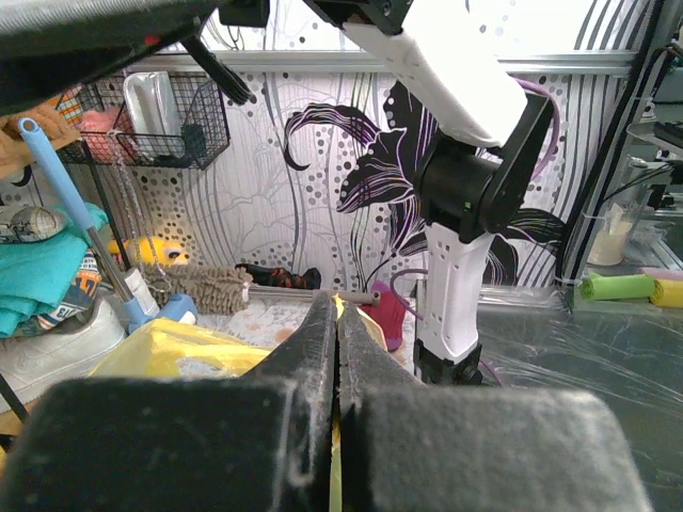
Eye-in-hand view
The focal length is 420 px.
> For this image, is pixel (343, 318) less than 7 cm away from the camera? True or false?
False.
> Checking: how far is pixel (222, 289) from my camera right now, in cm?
About 82.7 cm.
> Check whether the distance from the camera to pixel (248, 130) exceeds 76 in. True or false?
False.
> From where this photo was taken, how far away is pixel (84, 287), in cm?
About 56.9 cm.
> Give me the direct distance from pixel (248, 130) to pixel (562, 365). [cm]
About 71.4 cm.
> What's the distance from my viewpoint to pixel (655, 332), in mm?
About 778 mm.
